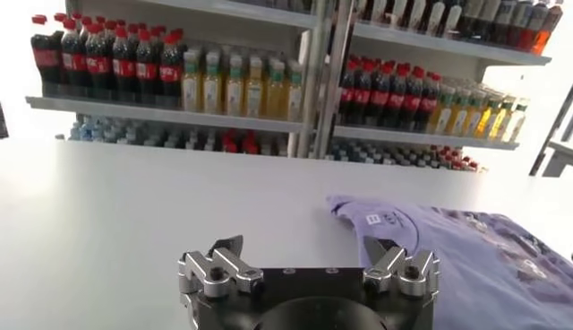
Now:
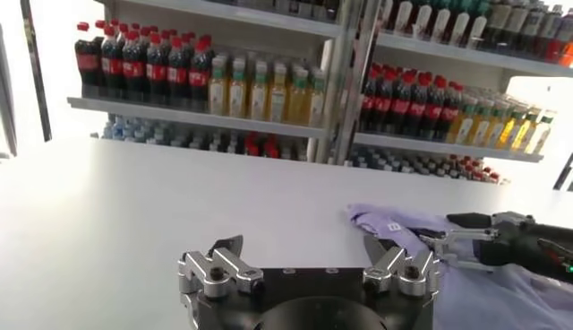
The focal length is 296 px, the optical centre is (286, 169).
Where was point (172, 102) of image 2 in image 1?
[143, 100]
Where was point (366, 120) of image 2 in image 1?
[346, 113]
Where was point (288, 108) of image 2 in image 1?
[266, 103]
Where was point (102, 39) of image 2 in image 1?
[62, 33]
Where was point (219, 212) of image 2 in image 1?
[185, 214]
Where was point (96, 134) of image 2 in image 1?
[61, 136]
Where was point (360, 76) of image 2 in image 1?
[338, 68]
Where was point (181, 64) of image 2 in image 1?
[150, 58]
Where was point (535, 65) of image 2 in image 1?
[509, 53]
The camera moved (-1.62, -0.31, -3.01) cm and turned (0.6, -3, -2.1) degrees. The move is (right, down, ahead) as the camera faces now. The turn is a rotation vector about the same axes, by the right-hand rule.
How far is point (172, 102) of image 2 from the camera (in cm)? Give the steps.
Match in image 1: (143, 100)
Lens distortion: small
Corrected for the turn = (143, 100) rotated by (-0.6, 3, 2.1) degrees = (164, 100)
Shift in x = 164 - 172 = -8 px, too small to triangulate
Estimated depth: about 104.3 cm
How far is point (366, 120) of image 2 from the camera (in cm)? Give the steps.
Match in image 1: (346, 113)
Lens distortion: small
Corrected for the turn = (346, 113) rotated by (-0.6, 3, 2.1) degrees = (364, 118)
Shift in x = 364 - 366 = -2 px, too small to triangulate
Estimated depth: about 114.2 cm
